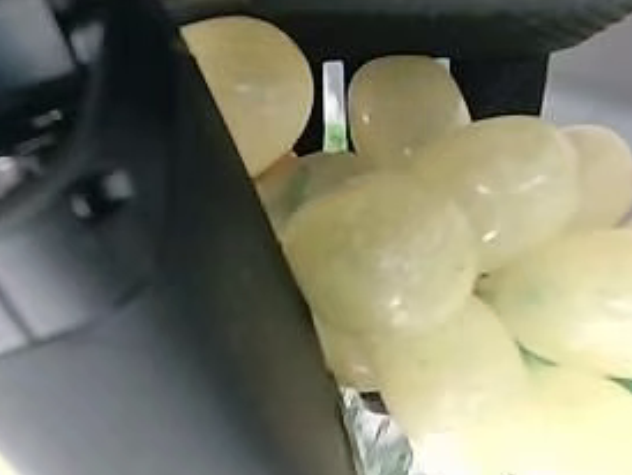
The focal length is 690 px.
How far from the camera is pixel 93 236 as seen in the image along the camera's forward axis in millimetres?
45

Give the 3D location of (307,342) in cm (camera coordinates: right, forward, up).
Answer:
(-0.1, 6.7, -1.0)

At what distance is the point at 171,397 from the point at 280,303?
1.4 centimetres

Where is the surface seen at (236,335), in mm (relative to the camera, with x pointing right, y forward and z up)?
(-6, 55, -8)

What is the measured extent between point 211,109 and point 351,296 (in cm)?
3.2

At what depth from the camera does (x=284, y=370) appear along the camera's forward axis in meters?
0.06

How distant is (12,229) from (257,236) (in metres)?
0.02

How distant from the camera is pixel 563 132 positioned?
0.10 meters

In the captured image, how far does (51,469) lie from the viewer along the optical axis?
54 mm

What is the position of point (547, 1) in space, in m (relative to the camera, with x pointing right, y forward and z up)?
(0.022, 0.067, 0.022)

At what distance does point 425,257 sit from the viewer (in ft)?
0.26

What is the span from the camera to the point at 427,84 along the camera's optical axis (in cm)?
10.6

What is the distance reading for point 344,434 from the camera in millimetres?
77

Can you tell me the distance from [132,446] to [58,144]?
24mm

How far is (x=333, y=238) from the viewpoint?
0.08 meters

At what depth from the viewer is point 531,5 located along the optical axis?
71 mm
